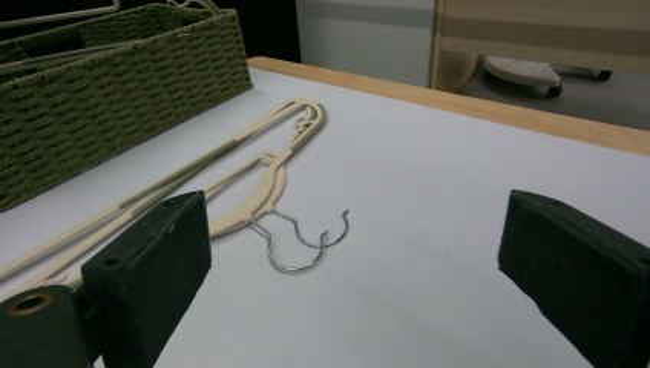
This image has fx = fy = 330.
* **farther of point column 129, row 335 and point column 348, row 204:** point column 348, row 204
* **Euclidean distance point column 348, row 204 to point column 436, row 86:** 1.376 m
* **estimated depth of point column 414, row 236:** 0.280 m
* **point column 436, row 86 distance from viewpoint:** 1.519 m
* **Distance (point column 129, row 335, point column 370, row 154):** 0.335 m
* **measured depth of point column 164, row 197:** 0.359 m
